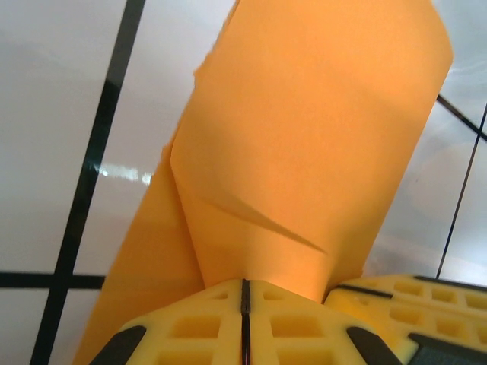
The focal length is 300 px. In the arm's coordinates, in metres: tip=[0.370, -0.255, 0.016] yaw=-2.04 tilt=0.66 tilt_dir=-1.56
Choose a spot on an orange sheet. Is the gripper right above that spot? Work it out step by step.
Orange sheet: at (303, 119)
Where the gripper would land: (234, 284)
Gap right in the picture ≈ 0.027 m
Gap up in the picture ≈ 0.054 m
Picture right, in the arm's axes = (cos(yaw), sin(yaw)) = (cos(-2.04), sin(-2.04)) = (-0.452, -0.892)
Picture up, in the arm's axes = (-sin(yaw), cos(yaw)) = (0.892, -0.452)
Move = gap right × picture right + gap up × picture up = 0.027 × (-0.452, -0.892) + 0.054 × (0.892, -0.452) = (0.036, -0.048) m
Goal = tip + move = (0.370, -0.255) + (0.036, -0.048) = (0.406, -0.303) m
Distance to move = √(0.036² + (-0.048)²) = 0.060 m
Lined up (within 0.02 m)? 0.060 ≥ 0.02, so no
